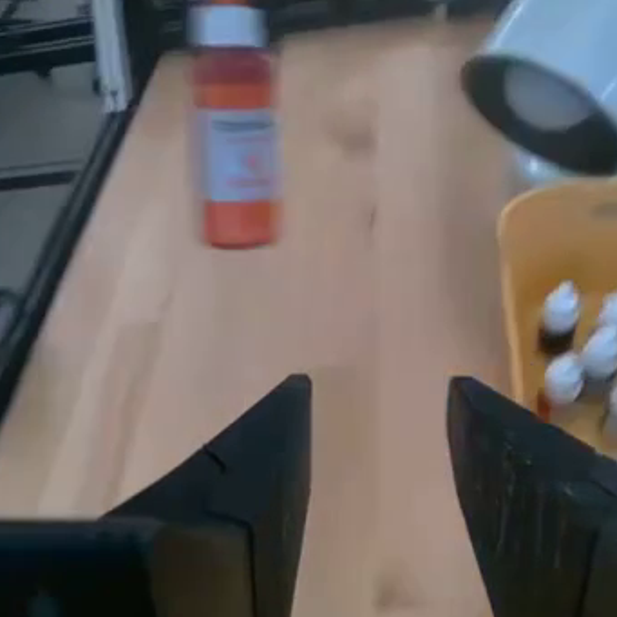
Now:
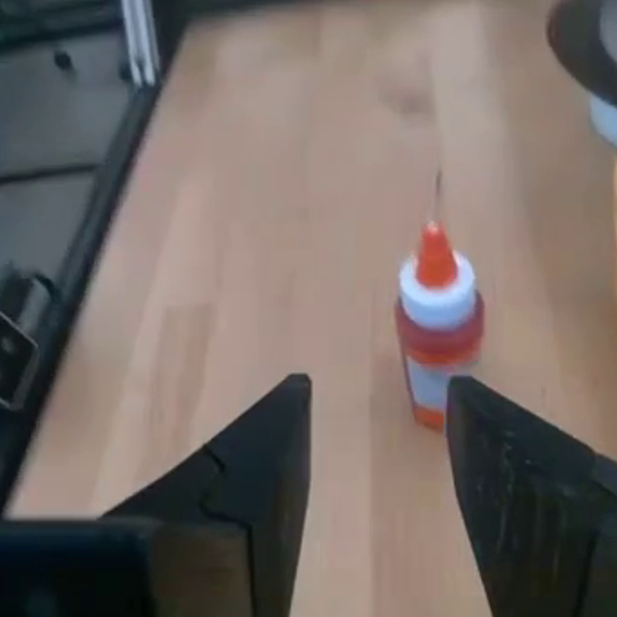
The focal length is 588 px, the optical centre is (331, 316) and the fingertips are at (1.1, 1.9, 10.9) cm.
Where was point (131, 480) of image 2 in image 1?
[77, 486]
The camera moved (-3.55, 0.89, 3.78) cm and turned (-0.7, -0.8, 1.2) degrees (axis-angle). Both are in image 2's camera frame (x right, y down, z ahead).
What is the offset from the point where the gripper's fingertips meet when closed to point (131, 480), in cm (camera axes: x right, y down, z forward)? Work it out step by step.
Match in image 1: (77, 486)
Lens distortion: small
Corrected for the turn = (77, 486) rotated by (0.7, 0.8, -1.2) degrees = (91, 482)
Shift in x = 91 - 131 = -40 px
Pixels from centre = 91 - 331 = -240 px
Depth = (focal length × move right - pixels from centre × move ahead) / shift = (588 × (-3.55) - (-240) × 3.78) / (-40) = (-2087.4 - (-907.2)) / (-40) = -1180.2 / (-40) = 29.5 cm
Right of the camera = (x - centre x) × depth / focal length = (131 - 331) × 29.5 / 588 = -10.0 cm
Down from the camera = (y - centre y) × depth / focal length = (480 - 316) × 29.5 / 588 = 8.2 cm
Offset = (right, down, depth) - fingertips = (-10.0, 8.2, 29.5) - (1.1, 1.9, 10.9) = (-11.1, 6.3, 18.6) cm
Between the fingers? no
